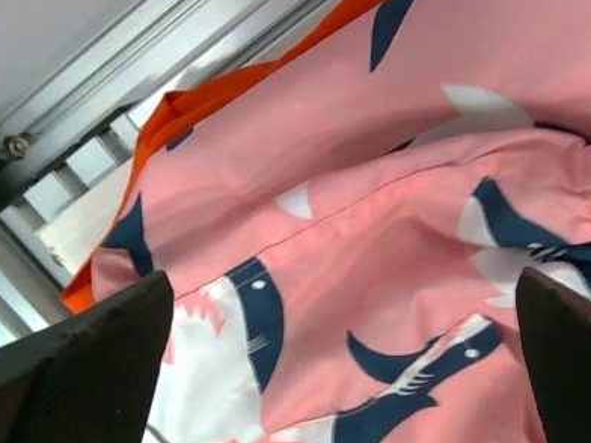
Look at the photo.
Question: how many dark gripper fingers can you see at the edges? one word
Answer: two

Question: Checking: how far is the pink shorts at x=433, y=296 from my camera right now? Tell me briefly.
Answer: Approximately 19.1cm.

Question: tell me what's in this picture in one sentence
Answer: a crumpled pink fabric item with a navy and white shark print lies over some orange fabric, with metal bars at the upper left and dark gripper fingers at the sides.

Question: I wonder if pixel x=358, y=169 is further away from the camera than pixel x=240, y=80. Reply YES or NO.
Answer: NO

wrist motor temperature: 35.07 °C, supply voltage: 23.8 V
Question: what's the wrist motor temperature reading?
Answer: the wrist motor is at 35.07 °c.

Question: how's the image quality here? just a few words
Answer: bright but a bit soft

